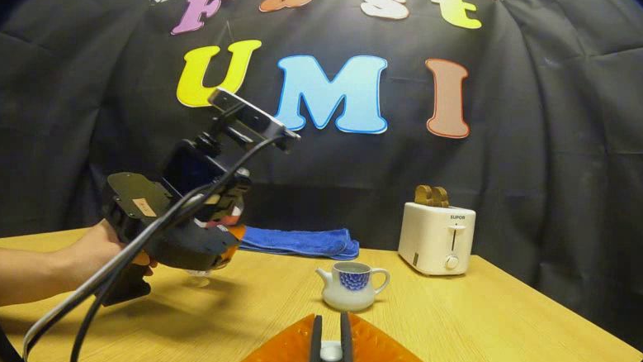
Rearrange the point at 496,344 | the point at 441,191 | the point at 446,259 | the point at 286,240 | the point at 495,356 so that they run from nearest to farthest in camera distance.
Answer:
the point at 495,356, the point at 496,344, the point at 446,259, the point at 441,191, the point at 286,240

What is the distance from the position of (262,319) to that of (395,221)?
0.535 meters

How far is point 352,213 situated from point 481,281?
0.413 meters

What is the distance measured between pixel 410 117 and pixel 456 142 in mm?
165

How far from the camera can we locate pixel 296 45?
2.580 feet

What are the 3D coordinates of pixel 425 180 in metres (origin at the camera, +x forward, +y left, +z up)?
(0.733, -0.305, 0.005)

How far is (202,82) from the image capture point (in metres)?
0.794

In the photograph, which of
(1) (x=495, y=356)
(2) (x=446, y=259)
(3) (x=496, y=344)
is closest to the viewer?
(1) (x=495, y=356)

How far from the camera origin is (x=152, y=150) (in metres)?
0.785

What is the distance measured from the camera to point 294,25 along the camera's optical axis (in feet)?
2.606

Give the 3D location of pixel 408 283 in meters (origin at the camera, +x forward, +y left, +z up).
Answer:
(0.462, -0.171, -0.227)

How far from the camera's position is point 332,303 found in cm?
34.2

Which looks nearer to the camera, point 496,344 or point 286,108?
point 496,344

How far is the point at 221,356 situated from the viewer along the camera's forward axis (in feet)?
0.654

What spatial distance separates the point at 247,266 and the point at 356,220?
14.14 inches

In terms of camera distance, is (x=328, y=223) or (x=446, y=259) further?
(x=328, y=223)

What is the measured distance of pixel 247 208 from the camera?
79.3cm

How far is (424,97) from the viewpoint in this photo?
74.1 cm

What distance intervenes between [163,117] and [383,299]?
0.905 m

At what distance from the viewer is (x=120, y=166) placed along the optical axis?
78.9 cm

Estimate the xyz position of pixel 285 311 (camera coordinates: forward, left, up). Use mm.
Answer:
(329, 53, -208)

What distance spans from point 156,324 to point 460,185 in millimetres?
821

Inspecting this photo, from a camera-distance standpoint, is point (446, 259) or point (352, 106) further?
point (352, 106)
